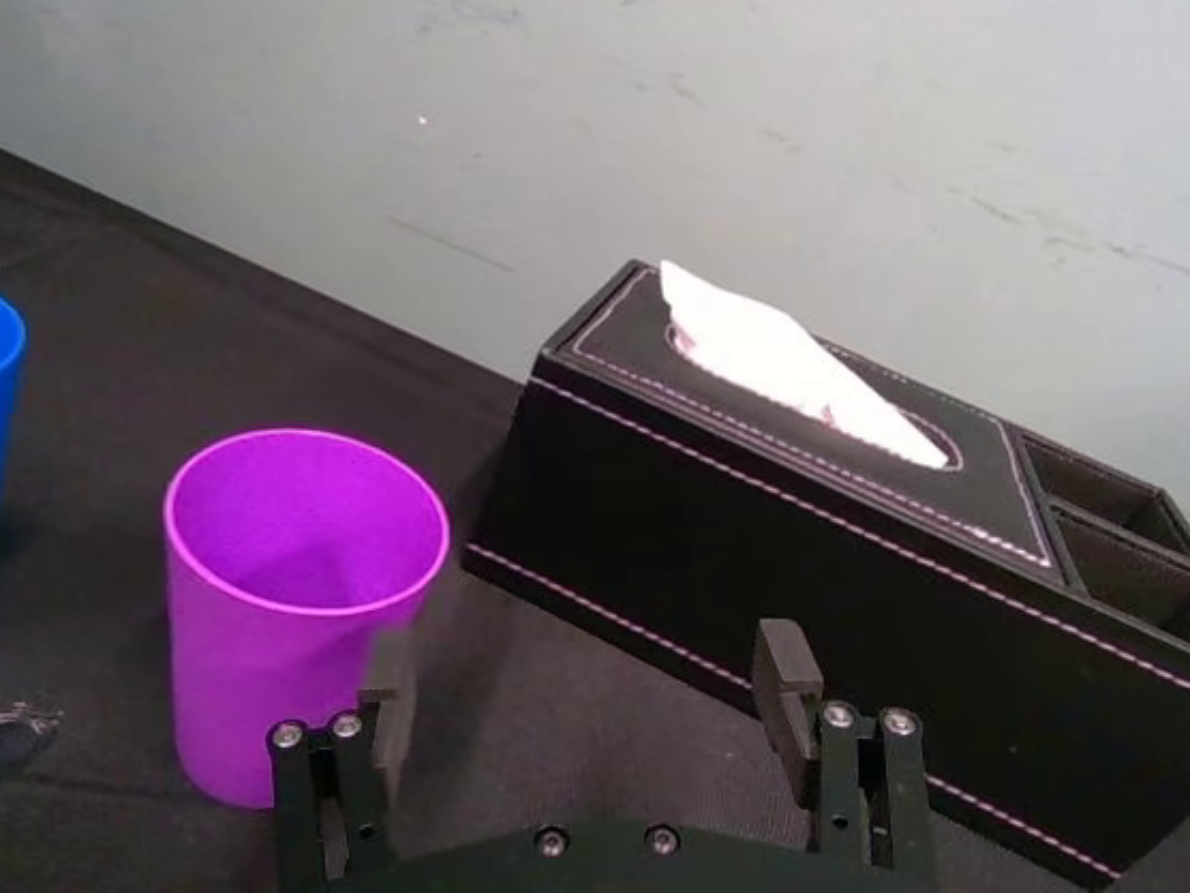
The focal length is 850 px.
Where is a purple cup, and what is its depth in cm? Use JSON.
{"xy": [304, 538], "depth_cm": 23.2}
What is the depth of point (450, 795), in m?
0.235
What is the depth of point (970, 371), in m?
0.614
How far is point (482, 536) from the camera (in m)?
0.306
